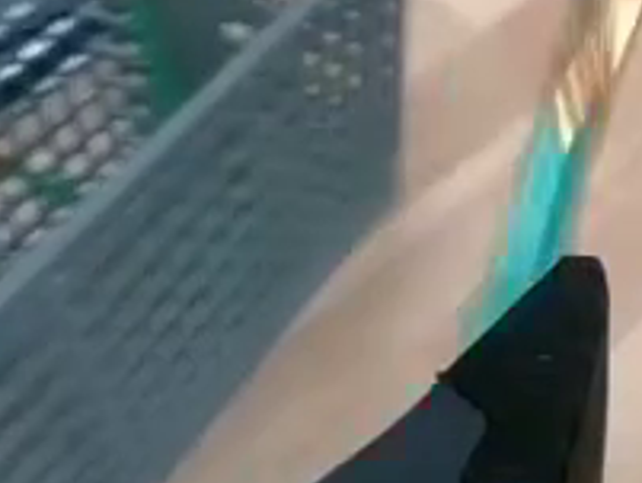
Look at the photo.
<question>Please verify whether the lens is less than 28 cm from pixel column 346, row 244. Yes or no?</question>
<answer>No.</answer>
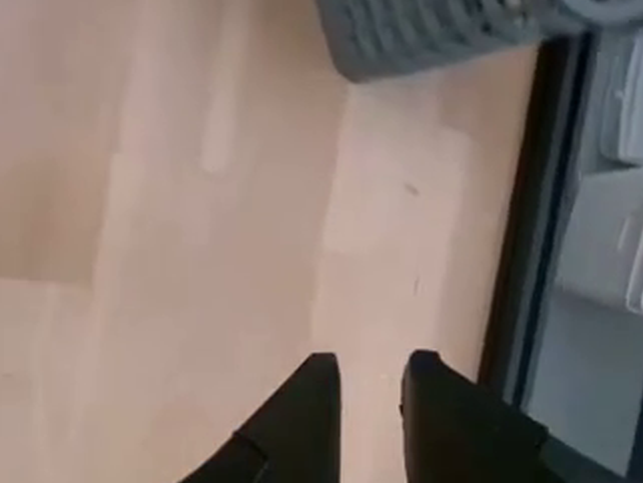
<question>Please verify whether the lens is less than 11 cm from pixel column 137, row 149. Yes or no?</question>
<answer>No.</answer>
